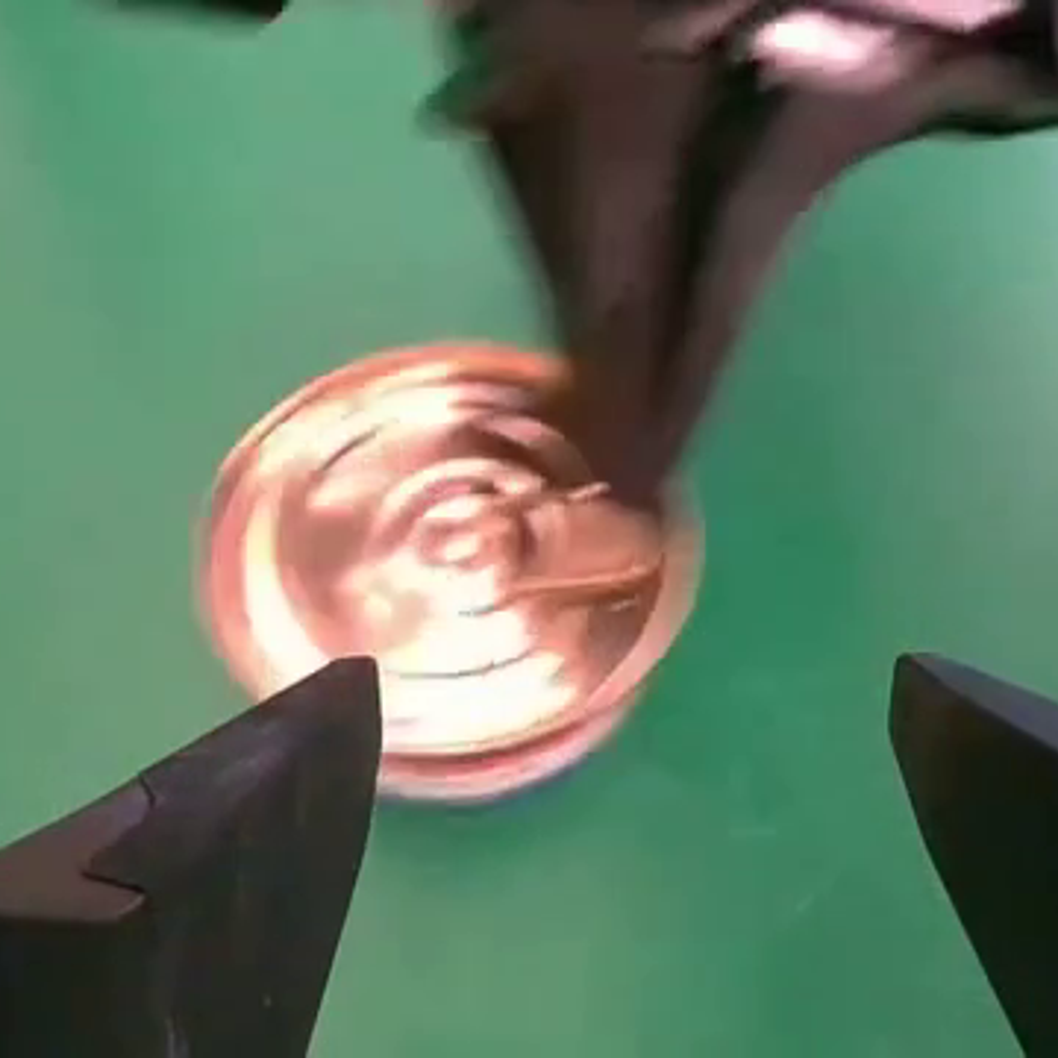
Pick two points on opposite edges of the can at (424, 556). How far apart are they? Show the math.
True size ≈ 9.3 cm
Edge pixels: (294, 394), (583, 754)
Size in the image = √((583 - 294)² + (754 - 394)²) = 462 px
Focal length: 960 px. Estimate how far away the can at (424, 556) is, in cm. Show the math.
Depth = focal length · true size / size in the image = 960 · 9.3 / 462 = 19.3 cm
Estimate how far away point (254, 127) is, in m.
0.314
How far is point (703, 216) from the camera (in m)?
0.165
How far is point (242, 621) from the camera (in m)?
0.181
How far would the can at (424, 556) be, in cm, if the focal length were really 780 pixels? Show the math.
Depth = focal length · true size / size in the image = 780 · 9.3 / 462 = 15.7 cm
